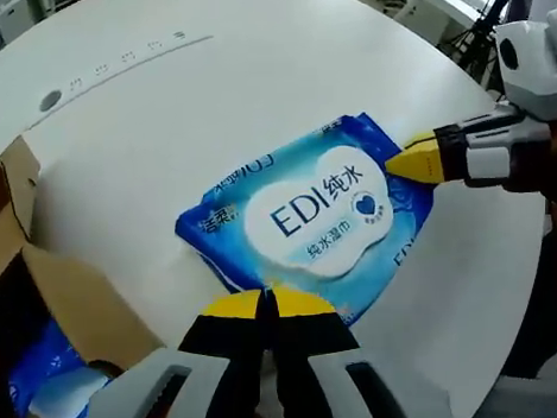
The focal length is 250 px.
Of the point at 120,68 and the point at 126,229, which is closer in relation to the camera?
the point at 126,229

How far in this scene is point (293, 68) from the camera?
0.900 ft

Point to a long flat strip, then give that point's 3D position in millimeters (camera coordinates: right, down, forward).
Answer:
(124, 62), at (-210, -192, 249)

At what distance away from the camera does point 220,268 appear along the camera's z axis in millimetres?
134

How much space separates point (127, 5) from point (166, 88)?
38.5 centimetres

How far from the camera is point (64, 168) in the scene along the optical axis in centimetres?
18.0

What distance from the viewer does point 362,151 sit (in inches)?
7.37

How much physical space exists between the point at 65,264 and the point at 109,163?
0.331 ft

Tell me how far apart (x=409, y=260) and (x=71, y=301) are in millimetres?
275

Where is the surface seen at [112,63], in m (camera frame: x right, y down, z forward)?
(-0.232, -0.194, 0.248)

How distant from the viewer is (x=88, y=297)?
0.141m

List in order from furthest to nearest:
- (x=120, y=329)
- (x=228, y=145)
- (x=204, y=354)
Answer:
(x=228, y=145) > (x=120, y=329) > (x=204, y=354)

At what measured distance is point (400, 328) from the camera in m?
0.168

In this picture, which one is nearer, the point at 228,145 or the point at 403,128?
the point at 228,145

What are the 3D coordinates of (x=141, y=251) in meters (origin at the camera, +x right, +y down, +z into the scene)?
(-0.101, 0.034, 0.167)

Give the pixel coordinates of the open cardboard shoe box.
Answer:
(11, 276)

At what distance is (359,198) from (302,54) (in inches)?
9.34

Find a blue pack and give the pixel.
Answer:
(58, 377)

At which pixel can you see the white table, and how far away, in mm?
(236, 74), 256 mm

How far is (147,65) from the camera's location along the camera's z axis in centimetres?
24.9

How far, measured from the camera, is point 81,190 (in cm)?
17.5
